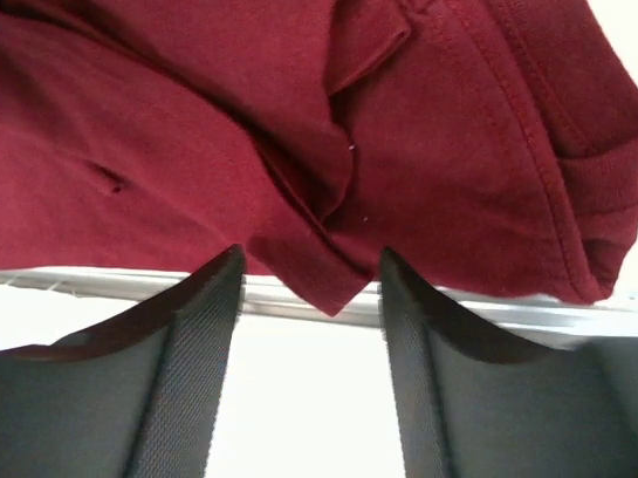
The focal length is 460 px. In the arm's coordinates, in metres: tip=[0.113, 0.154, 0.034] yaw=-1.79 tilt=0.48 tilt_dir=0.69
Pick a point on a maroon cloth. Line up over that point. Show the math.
Maroon cloth: pixel (319, 91)
Where the gripper would land: (319, 242)
Gap right in the image ≈ 0.001 m
Gap up in the image ≈ 0.054 m
Image right, in the arm's axes = (cos(yaw), sin(yaw)) = (cos(-1.79), sin(-1.79)) = (-0.217, -0.976)
Image up, in the arm's axes = (-sin(yaw), cos(yaw)) = (0.976, -0.217)
Move = gap right × image right + gap up × image up = 0.001 × (-0.217, -0.976) + 0.054 × (0.976, -0.217) = (0.052, -0.013) m
Goal = tip + move = (0.113, 0.154) + (0.052, -0.013) = (0.165, 0.141) m
Distance to move = √(0.052² + (-0.013)²) = 0.054 m
Lined up to begin with (within 0.02 m)? 0.054 ≥ 0.02, so no
